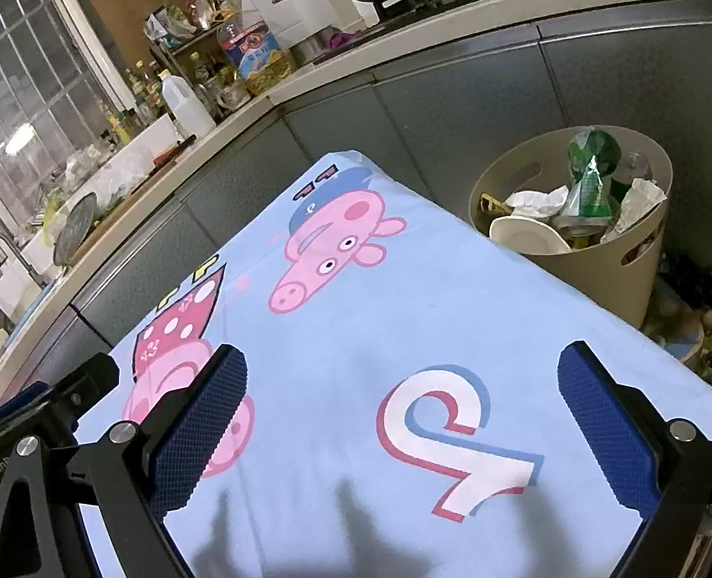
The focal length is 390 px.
- The spot at x=567, y=411 is how far from the camera? [inches]
= 7.4
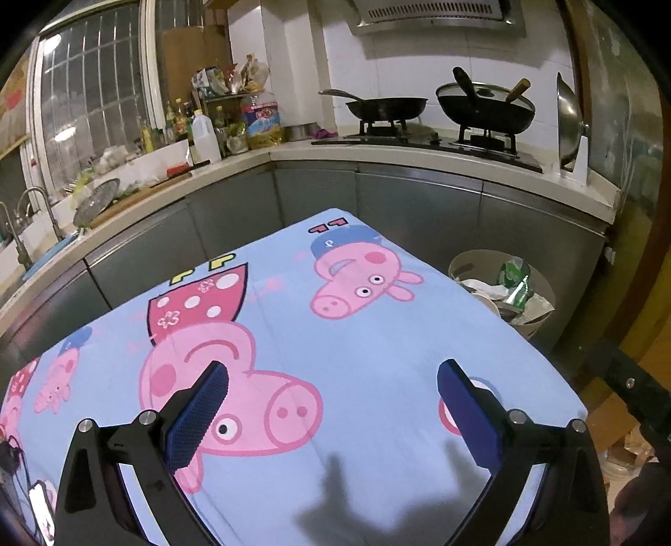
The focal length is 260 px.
- The spot at x=193, y=156 is how far from the camera? [inches]
= 35.8
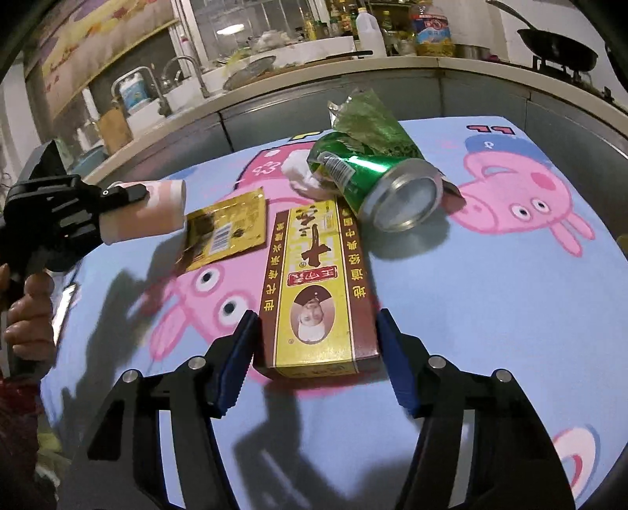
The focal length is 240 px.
- The spot at x=244, y=144 is how far from the camera? [inches]
= 26.0
